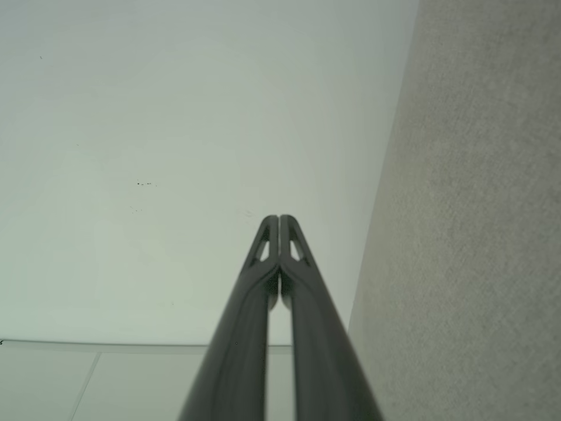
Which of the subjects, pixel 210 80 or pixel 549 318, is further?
pixel 210 80

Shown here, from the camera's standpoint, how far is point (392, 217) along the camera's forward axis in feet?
1.153

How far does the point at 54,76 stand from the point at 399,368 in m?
0.772

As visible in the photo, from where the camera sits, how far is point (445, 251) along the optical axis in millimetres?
239

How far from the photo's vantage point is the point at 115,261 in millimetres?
775

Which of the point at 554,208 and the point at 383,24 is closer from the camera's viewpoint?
the point at 554,208

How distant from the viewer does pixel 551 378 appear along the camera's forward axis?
148mm

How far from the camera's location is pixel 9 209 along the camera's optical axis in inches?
27.52

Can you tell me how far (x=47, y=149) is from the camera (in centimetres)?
61.1

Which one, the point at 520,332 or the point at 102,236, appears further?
the point at 102,236

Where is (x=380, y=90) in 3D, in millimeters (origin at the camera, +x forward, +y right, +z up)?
(550, 193, 234)

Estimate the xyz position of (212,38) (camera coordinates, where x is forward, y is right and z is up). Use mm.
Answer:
(507, -124, 312)

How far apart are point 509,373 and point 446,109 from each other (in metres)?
0.198

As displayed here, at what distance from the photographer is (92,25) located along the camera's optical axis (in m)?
0.494

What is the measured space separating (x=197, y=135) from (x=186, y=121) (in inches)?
1.41

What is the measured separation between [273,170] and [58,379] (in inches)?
35.80

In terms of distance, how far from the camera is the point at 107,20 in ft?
1.608

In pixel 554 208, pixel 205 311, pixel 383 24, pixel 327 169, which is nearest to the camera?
pixel 554 208

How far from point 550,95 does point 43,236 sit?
0.996m

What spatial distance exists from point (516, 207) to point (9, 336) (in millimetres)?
1462

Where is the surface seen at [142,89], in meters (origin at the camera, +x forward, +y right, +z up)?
(0.558, -0.277, 0.242)

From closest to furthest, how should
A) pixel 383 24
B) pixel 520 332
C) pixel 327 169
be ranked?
1. pixel 520 332
2. pixel 383 24
3. pixel 327 169

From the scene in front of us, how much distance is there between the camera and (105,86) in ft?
1.818
